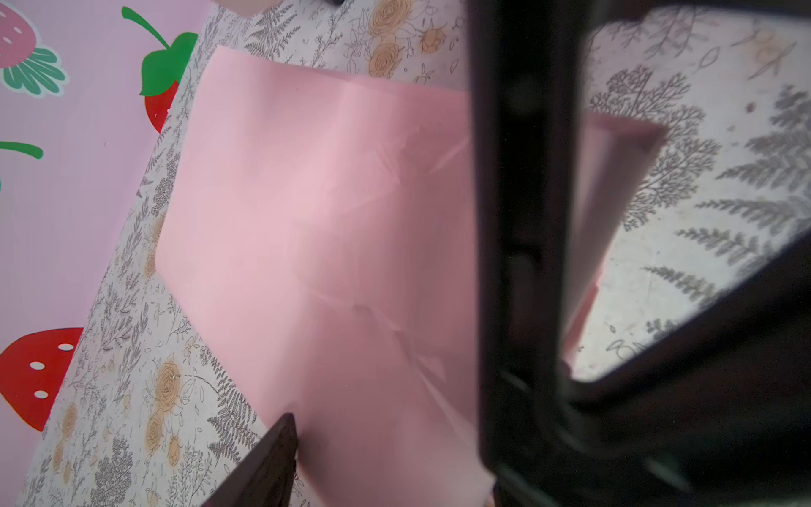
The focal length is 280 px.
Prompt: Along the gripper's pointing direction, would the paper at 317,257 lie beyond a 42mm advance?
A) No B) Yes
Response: A)

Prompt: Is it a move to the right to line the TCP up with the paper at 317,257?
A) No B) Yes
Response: A)

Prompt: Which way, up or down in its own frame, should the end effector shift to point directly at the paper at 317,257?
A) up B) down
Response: A)

